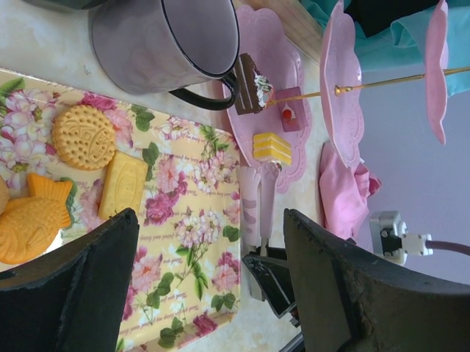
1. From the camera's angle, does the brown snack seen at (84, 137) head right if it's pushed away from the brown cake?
no
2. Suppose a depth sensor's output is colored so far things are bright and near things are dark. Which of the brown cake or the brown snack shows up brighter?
the brown cake
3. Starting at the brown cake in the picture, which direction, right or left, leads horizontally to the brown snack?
left
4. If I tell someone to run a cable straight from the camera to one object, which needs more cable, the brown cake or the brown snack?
the brown cake
